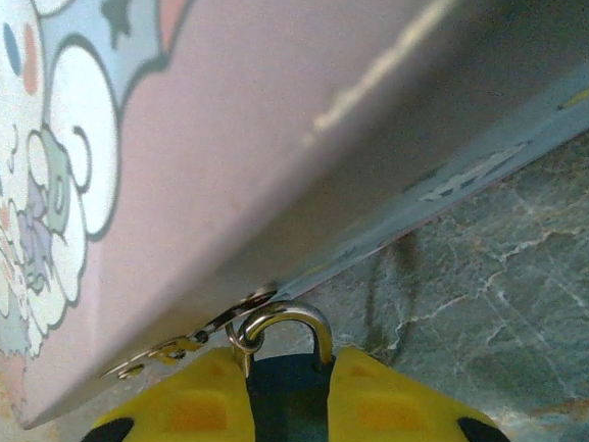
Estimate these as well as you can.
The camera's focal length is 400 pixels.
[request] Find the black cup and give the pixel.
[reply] Black cup not found.
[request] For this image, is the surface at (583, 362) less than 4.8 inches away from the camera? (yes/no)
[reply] Yes.
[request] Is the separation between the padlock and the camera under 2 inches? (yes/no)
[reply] No.
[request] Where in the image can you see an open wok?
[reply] No open wok in view.
